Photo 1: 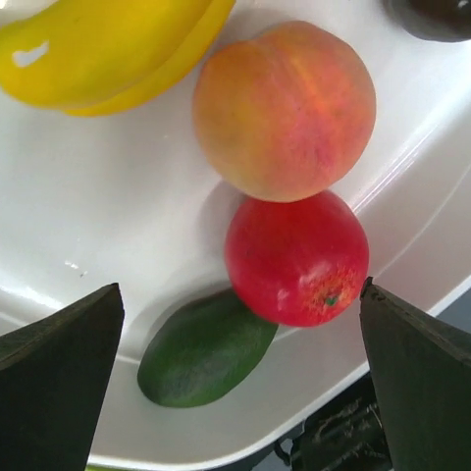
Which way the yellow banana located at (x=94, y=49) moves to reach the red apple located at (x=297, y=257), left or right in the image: right.
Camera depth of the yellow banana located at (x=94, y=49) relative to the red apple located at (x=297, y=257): closer.
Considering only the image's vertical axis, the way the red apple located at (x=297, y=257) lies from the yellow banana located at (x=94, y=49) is down.
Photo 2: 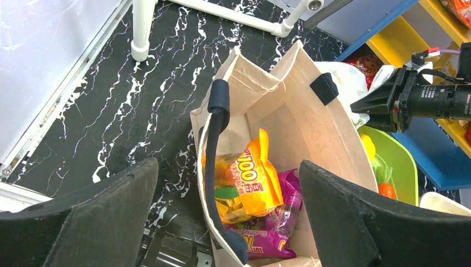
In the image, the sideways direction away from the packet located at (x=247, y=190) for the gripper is left.
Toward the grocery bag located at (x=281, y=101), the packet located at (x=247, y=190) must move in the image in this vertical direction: up.
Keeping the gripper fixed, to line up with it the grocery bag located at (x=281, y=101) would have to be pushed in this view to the left.
